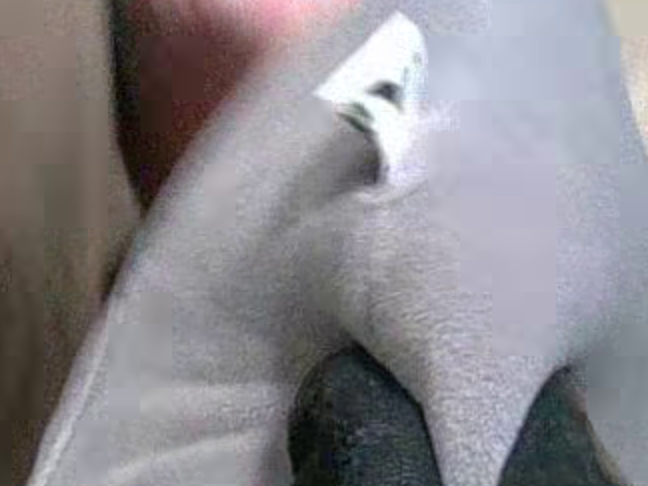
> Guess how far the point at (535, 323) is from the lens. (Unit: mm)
79mm
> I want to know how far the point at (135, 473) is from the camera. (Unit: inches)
4.8in
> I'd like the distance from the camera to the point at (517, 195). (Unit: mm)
97mm
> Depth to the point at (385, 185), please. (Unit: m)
0.101m
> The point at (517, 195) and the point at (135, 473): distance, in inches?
2.7in
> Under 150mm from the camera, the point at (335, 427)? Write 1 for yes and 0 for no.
1
